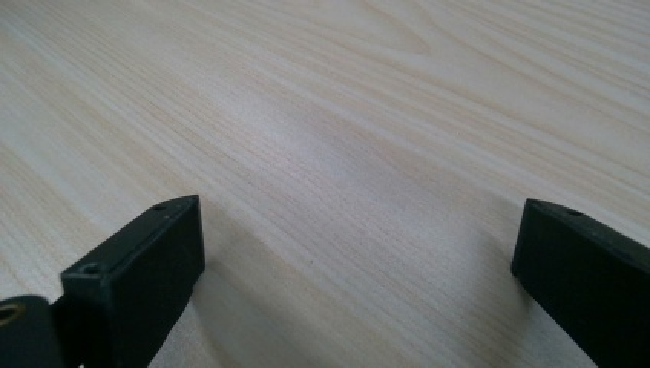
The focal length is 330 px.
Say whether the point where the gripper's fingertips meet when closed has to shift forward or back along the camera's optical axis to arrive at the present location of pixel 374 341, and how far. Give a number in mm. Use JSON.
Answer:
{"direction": "back", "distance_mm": 22}

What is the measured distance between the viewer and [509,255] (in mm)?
101

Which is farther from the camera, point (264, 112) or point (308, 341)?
point (264, 112)

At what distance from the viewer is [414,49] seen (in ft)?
0.462

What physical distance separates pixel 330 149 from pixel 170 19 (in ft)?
0.331

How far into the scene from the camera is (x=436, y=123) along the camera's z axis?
0.123 m

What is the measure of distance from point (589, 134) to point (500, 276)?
0.068 meters

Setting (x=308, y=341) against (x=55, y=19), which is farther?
(x=55, y=19)

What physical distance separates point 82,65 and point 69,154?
0.147ft

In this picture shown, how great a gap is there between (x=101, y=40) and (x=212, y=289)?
123 mm

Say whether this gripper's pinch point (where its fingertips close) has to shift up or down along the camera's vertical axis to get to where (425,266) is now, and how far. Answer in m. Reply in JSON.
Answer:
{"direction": "down", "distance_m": 0.018}

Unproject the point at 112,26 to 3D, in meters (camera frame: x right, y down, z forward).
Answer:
(-0.095, -0.071, 0.148)

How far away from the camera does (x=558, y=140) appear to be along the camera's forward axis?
119 mm

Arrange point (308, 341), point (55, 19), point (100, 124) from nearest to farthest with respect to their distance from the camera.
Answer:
1. point (308, 341)
2. point (100, 124)
3. point (55, 19)

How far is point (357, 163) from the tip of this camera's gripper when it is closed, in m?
0.014

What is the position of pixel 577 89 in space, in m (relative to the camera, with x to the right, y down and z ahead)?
(0.100, -0.037, 0.130)

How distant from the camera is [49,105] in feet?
0.421

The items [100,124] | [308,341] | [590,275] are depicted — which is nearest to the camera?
[590,275]

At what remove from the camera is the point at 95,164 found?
116 mm

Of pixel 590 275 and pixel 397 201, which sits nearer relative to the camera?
pixel 590 275

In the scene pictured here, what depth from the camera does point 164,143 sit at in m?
0.120

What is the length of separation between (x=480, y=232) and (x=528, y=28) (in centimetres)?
10.3

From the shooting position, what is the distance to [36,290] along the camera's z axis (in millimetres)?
95

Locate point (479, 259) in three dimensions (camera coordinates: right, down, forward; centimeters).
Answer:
(4.7, 2.3, 10.0)

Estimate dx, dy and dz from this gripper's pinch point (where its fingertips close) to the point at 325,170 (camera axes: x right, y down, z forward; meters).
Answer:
(-0.008, -0.011, 0.002)

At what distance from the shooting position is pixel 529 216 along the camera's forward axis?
79 millimetres

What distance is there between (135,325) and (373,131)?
0.305 feet
